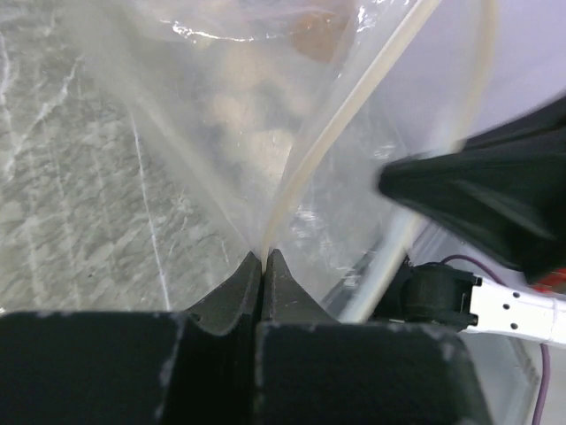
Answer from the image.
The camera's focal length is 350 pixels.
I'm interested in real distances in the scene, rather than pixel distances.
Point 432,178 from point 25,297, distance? approximately 12.9 inches
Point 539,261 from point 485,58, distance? approximately 19.2 inches
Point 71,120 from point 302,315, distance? approximately 13.5 inches
